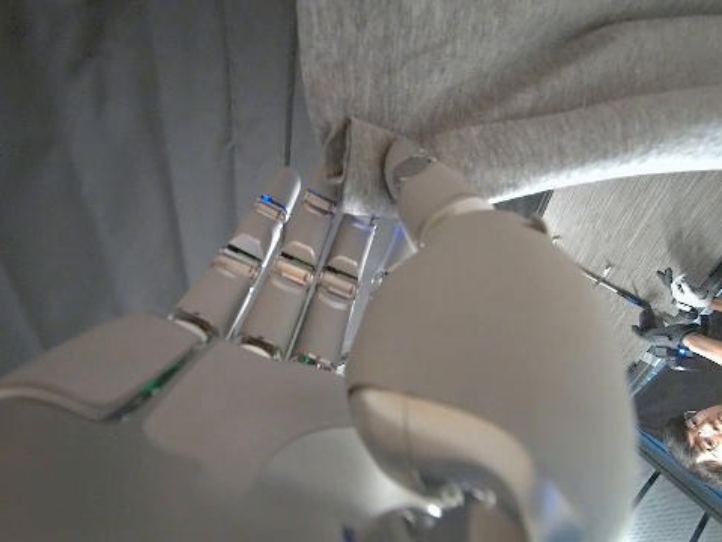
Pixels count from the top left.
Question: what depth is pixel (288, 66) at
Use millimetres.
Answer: 458 mm.

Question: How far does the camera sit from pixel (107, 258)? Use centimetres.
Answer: 44.8 cm.

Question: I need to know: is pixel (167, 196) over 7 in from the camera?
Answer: Yes.

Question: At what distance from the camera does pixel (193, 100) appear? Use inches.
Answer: 16.4 in.

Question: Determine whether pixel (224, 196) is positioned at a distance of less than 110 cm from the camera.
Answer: Yes.

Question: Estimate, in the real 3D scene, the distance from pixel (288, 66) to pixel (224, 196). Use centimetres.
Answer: 19.0 cm.

